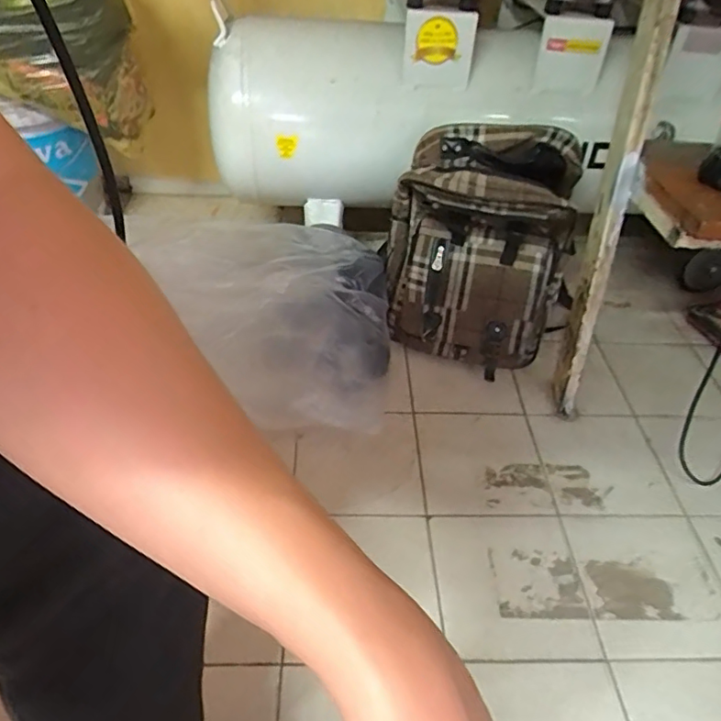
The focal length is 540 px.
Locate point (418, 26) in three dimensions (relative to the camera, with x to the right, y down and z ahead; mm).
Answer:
(90, -517, 838)

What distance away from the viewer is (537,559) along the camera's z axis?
0.74m

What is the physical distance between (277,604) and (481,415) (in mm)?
776

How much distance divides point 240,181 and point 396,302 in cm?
36.9

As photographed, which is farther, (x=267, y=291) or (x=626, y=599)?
(x=267, y=291)

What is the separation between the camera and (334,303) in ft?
2.94

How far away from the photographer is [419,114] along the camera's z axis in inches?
36.96

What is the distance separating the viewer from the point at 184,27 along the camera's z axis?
1.13m

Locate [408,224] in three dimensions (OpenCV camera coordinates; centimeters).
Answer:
(8.8, -25.0, 99.3)

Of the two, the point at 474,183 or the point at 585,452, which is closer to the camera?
the point at 474,183

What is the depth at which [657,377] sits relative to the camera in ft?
3.23

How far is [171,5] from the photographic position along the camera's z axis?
3.667 ft

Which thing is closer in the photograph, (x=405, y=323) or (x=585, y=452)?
(x=585, y=452)

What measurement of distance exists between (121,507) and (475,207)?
74.3 centimetres

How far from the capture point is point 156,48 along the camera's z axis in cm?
120.3

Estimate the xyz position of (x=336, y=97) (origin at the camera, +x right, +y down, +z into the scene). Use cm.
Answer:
(-4.1, -44.4, 91.5)

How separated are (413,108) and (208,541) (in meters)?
0.91

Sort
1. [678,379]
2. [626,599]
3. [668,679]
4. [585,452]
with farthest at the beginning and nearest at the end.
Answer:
[678,379]
[585,452]
[626,599]
[668,679]

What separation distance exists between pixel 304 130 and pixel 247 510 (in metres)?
0.88

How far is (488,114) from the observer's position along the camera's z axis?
3.553 feet

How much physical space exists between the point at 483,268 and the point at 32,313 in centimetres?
83.6

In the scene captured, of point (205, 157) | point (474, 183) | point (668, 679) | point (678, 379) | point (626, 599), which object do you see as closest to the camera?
point (668, 679)

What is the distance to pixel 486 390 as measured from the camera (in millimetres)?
965
